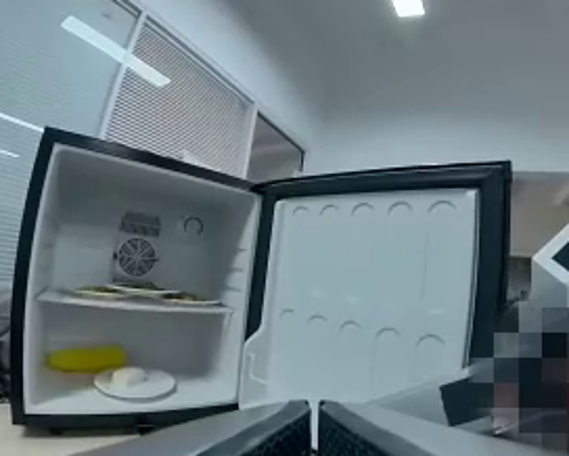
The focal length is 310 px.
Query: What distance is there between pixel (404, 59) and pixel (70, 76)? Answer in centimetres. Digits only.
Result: 298.3
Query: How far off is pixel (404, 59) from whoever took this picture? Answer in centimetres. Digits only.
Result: 295.1
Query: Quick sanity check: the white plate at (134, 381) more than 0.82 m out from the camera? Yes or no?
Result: no
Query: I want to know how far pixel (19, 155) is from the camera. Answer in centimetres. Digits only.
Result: 115.3
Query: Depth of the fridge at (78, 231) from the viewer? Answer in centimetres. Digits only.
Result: 61.6
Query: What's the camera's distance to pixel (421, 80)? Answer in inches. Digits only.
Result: 110.7
